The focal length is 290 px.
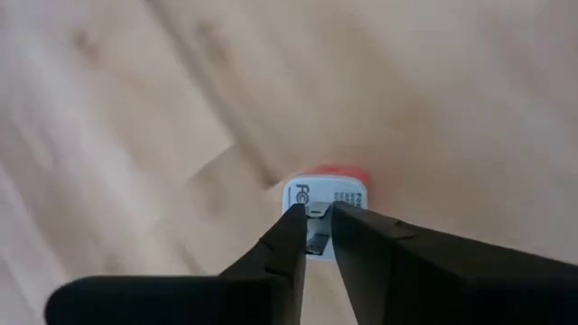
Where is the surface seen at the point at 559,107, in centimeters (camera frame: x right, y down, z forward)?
(9.5, -2.0, 10.3)

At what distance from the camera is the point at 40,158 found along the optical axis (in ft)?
0.641

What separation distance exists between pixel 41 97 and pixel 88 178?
0.061 metres

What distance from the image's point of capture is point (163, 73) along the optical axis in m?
0.159

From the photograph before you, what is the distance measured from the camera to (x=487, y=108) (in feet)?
0.362

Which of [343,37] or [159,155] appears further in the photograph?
[159,155]

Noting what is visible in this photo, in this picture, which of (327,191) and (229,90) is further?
(229,90)

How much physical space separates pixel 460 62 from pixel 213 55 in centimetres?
11.2

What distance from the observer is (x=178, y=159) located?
0.165 metres

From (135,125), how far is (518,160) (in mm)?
188

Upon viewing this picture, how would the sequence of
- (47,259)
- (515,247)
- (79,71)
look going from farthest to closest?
(47,259) → (79,71) → (515,247)

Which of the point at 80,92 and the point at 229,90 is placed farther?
the point at 80,92

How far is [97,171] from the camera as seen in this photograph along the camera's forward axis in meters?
0.183

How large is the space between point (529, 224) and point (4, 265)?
0.336m

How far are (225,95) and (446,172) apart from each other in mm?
109

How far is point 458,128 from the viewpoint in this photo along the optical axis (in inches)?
4.51

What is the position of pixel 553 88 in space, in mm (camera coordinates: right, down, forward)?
(93, -27, 103)

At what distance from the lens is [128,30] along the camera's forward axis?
0.161 meters

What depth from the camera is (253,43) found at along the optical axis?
0.467 ft

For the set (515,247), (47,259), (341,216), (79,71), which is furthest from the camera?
(47,259)

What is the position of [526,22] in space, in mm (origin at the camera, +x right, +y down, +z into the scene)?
(83, -50, 102)

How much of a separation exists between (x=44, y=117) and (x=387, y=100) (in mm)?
211

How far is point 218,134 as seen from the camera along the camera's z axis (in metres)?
0.155
